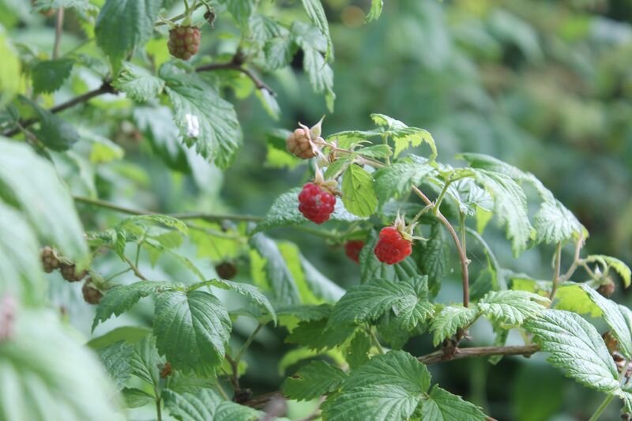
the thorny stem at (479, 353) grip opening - 0.4 cm
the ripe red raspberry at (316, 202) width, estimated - 1.6 cm
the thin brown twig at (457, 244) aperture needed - 0.2 cm
